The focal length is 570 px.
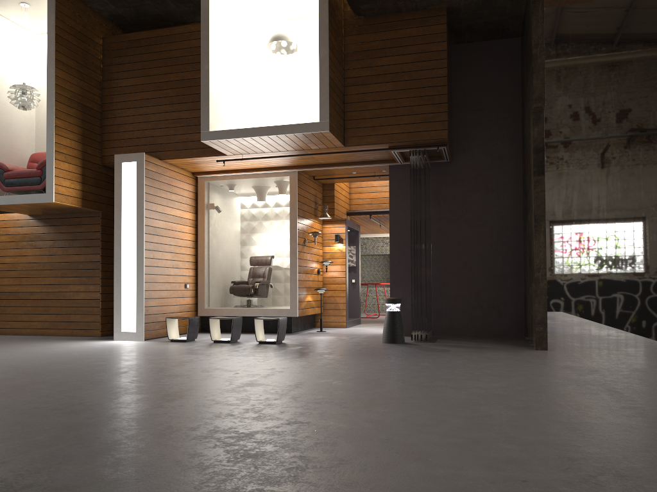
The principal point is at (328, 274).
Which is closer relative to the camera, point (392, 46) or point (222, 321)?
point (392, 46)

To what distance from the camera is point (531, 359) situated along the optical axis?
657 centimetres

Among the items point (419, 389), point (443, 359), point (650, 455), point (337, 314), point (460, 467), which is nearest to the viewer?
point (460, 467)

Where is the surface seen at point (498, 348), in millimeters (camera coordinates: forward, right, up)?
(7754, 2316, -1017)

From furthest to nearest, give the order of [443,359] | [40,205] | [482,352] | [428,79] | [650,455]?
[40,205] > [428,79] > [482,352] > [443,359] > [650,455]

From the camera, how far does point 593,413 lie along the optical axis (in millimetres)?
3754

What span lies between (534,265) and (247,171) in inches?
215

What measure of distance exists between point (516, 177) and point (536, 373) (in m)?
4.98

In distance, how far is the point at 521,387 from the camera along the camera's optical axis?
476 centimetres

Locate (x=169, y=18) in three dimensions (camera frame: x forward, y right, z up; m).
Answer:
(10.28, -2.87, 4.64)

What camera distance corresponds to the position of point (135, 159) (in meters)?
9.35

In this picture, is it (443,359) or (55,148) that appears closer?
(443,359)

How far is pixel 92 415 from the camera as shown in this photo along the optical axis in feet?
12.4

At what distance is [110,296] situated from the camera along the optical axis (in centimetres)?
1027

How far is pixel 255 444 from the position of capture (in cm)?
306

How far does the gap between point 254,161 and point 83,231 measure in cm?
332

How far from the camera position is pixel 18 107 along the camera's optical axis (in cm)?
940

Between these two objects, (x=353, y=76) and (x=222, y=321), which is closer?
(x=353, y=76)

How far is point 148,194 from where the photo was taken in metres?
9.41

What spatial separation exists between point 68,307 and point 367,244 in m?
11.4

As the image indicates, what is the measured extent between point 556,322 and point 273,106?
27.3 feet

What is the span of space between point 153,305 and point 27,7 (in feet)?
17.9

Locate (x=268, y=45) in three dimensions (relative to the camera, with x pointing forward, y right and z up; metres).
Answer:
(9.08, -0.96, 3.67)
